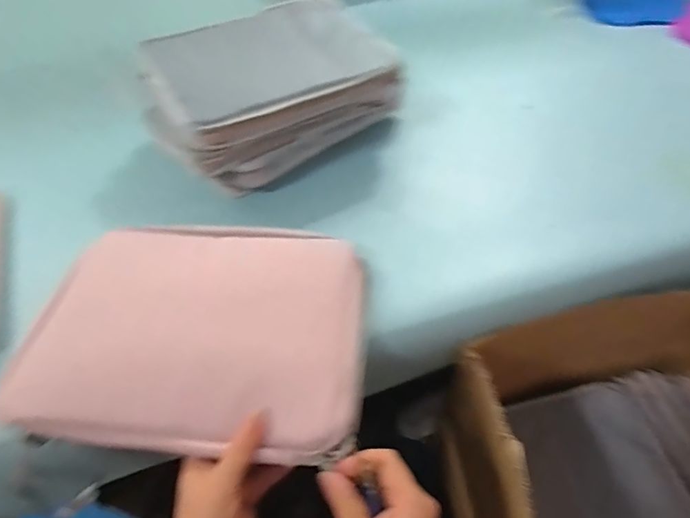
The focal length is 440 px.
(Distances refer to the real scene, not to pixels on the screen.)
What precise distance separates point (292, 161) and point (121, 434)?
0.36 m

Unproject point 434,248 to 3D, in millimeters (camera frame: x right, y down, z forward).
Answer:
(108, -12, 522)

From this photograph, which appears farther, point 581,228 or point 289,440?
point 581,228

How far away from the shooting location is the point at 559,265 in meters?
0.48

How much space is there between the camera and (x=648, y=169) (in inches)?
20.89

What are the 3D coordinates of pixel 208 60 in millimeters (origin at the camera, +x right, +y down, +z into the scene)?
(-187, -273, 613)

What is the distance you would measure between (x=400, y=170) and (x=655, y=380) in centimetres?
50.3

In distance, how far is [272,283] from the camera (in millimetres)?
422

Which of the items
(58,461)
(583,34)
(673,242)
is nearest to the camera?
(58,461)

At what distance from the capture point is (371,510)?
0.34 meters

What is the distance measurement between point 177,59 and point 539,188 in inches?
20.05

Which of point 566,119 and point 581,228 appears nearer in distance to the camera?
point 581,228

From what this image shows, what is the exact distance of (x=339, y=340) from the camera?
39.5 cm

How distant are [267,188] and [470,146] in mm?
283

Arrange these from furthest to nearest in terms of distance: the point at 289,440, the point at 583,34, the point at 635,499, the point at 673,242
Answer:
the point at 583,34 → the point at 635,499 → the point at 673,242 → the point at 289,440

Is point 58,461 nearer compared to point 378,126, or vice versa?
point 58,461

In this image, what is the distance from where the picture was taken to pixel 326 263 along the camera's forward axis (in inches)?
17.45

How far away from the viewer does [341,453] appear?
0.37 metres

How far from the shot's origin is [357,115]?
58.2 centimetres

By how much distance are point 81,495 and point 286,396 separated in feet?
0.74

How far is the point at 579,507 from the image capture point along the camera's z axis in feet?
1.87

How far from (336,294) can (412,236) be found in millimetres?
156

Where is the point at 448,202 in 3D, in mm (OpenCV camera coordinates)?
(133, -72, 557)
